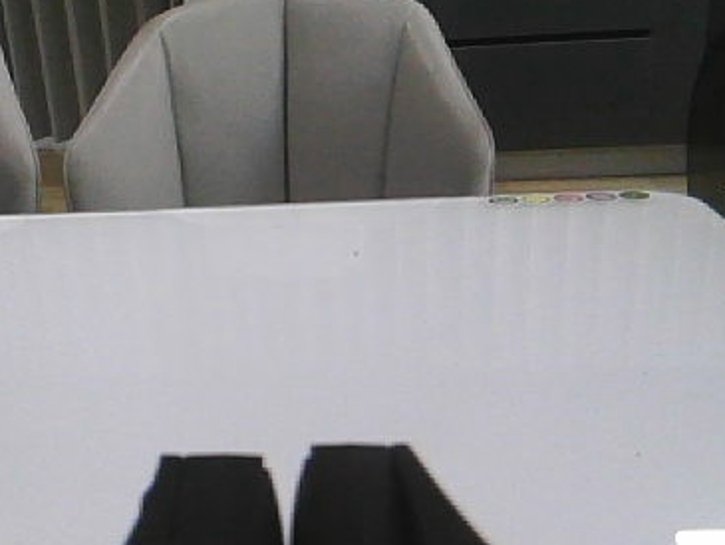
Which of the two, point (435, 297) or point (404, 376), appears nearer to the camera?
point (404, 376)

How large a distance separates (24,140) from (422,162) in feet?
1.487

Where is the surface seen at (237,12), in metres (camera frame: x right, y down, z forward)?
(-0.154, -0.320, 1.194)

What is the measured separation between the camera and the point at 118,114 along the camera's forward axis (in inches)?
44.25

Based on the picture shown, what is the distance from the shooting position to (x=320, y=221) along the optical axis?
854mm

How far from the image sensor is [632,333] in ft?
2.137

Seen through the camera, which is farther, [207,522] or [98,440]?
[98,440]

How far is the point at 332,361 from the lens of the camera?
611 mm

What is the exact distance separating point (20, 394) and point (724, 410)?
397 mm

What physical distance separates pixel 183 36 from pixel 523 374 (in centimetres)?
74.3

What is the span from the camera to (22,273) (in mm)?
754

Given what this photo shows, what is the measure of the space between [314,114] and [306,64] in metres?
0.062

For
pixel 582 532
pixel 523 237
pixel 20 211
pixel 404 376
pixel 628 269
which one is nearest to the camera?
pixel 582 532

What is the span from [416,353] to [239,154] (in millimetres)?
632

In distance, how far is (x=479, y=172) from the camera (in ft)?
3.510

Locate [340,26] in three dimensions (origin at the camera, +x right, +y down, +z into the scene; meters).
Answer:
(-0.027, -0.296, 1.179)

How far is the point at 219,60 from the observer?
1.182 m

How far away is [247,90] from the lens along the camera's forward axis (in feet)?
3.905

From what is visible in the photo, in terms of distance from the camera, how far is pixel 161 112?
3.801ft

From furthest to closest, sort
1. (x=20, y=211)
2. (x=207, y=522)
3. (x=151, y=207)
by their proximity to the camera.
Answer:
(x=151, y=207) > (x=20, y=211) > (x=207, y=522)

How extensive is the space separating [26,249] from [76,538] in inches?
16.34

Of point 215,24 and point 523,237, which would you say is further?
point 215,24

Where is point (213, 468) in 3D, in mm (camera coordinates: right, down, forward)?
(-18, 24, 117)
